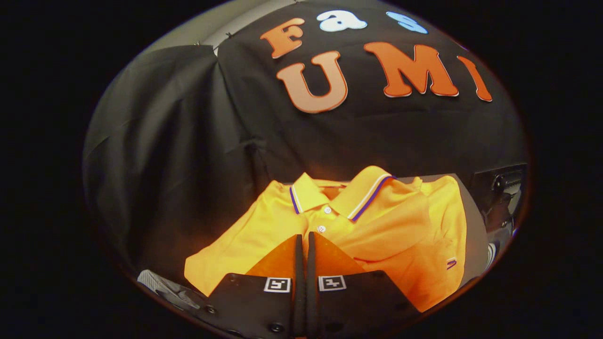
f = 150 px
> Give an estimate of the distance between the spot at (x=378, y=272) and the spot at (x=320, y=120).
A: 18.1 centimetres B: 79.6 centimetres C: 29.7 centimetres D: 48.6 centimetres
B
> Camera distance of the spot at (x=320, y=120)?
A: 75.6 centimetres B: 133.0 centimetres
A
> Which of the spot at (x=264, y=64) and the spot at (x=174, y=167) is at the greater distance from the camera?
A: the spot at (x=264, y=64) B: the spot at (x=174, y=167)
A
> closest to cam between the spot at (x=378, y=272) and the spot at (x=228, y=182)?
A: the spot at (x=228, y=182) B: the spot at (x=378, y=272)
B
